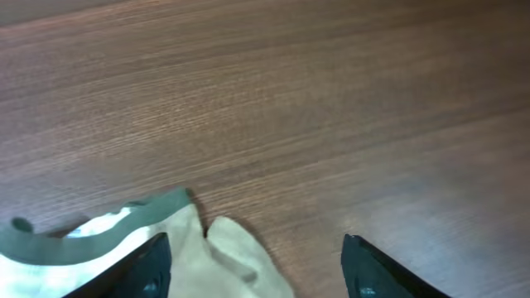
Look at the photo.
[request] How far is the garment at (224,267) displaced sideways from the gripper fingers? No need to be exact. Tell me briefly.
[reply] For the garment at (224,267): 1 inch left.
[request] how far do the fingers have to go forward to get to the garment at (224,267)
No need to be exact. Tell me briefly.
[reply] 2 inches more.
